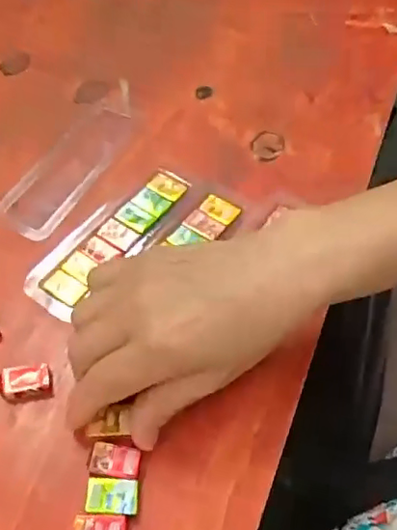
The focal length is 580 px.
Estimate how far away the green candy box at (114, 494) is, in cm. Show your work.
Opposite edges: (85, 496), (138, 496)
Real span ≈ 2.6 cm
Span in the image = 138 - 85 = 53 px
Distance from the camera = focal length · real span / span in the image = 580 · 2.6 / 53 = 28.5 cm
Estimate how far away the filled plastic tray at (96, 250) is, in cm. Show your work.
Opposite edges: (40, 305), (173, 174)
Real span ≈ 12.2 cm
Span in the image = √((173 - 40)² + (305 - 174)²) = 187 px
Distance from the camera = focal length · real span / span in the image = 580 · 12.2 / 187 = 37.8 cm
